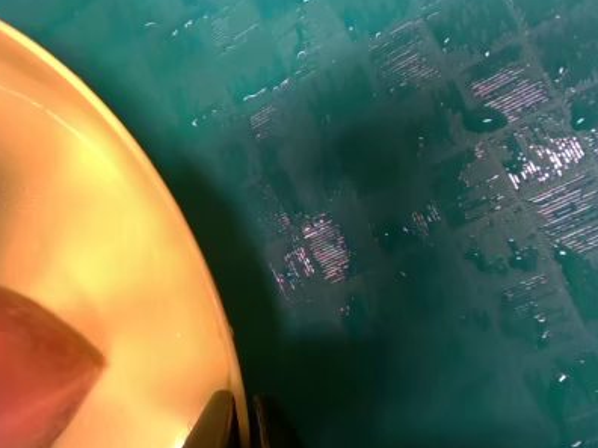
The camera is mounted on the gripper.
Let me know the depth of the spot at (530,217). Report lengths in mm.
90 mm.
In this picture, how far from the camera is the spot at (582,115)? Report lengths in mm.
It's 88 mm away.
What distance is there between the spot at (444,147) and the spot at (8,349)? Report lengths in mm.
Approximately 98 mm.
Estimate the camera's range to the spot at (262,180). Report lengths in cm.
Roughly 9.8 cm from the viewpoint.
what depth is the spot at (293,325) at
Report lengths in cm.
Its depth is about 9.8 cm.
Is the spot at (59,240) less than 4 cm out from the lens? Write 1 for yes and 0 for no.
0
